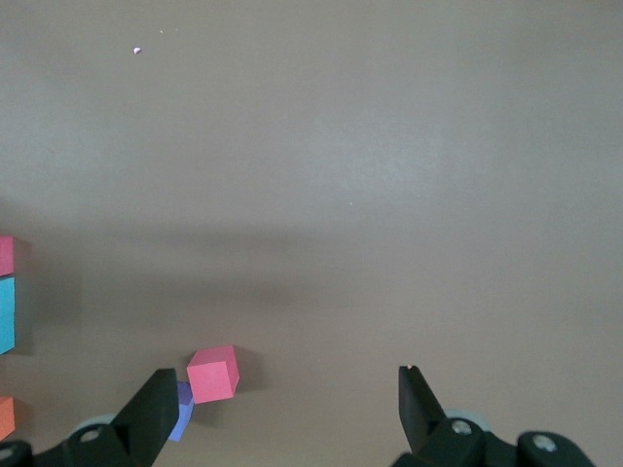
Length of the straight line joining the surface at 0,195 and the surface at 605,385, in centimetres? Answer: 101.8
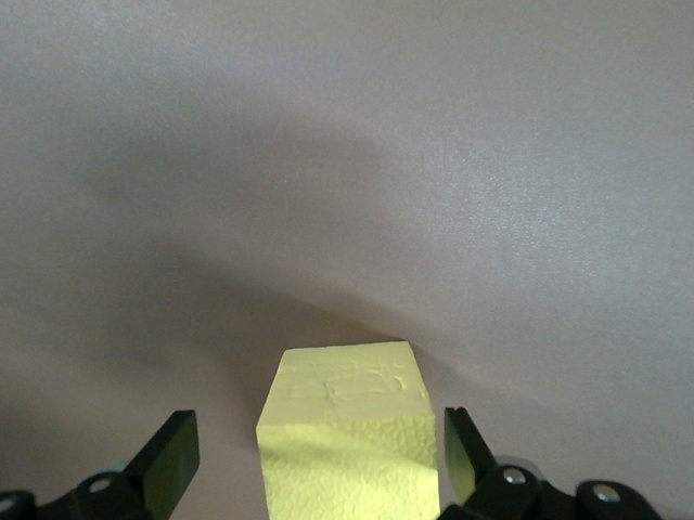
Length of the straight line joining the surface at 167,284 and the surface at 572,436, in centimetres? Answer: 20.6
